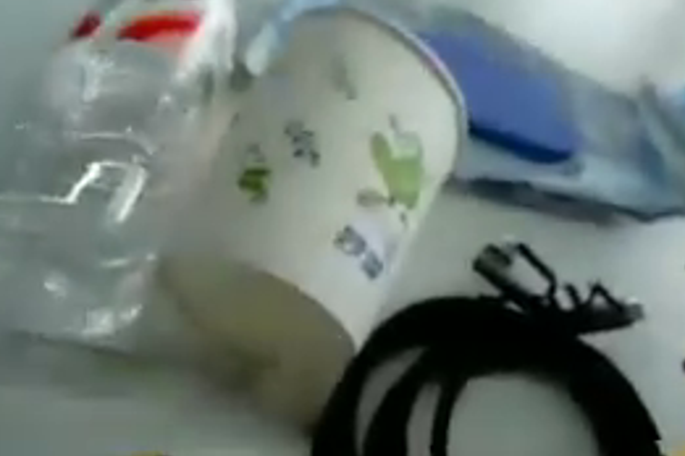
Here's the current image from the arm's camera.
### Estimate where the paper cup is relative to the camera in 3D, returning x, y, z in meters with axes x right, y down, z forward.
-0.013, -0.017, 0.126

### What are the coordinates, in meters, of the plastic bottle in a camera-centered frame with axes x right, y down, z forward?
-0.071, -0.023, 0.126

